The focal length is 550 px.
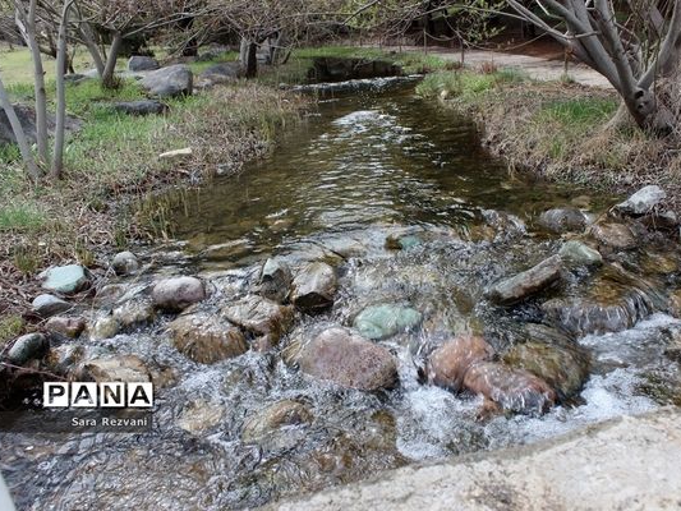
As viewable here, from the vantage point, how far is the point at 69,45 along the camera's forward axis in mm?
15883

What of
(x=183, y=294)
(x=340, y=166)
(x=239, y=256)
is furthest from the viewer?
(x=340, y=166)

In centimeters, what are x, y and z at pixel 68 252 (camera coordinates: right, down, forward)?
(-253, -3, 516)

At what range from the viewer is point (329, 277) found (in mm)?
4438

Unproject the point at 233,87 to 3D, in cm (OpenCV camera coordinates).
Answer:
(-266, -416, 1364)

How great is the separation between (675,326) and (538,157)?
11.9 ft

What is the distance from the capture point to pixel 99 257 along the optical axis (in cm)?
531

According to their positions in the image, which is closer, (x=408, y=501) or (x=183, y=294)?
(x=408, y=501)

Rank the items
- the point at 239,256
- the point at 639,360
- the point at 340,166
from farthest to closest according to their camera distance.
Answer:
the point at 340,166
the point at 239,256
the point at 639,360

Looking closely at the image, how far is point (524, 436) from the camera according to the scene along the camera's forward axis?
2815mm

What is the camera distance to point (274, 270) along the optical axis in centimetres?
459

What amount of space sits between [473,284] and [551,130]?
377 cm

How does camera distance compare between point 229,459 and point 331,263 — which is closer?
point 229,459

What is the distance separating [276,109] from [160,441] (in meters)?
9.17

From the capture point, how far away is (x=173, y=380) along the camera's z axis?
355 centimetres

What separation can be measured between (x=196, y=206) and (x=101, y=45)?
1036 cm

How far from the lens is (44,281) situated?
15.4ft

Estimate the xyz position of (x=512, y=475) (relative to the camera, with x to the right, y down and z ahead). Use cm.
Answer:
(63, 80, 197)

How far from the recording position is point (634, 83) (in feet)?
19.0

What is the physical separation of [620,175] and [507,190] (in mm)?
1217

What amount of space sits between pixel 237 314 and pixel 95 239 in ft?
7.66

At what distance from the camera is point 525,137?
24.3 ft

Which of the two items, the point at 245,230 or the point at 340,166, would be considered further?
the point at 340,166
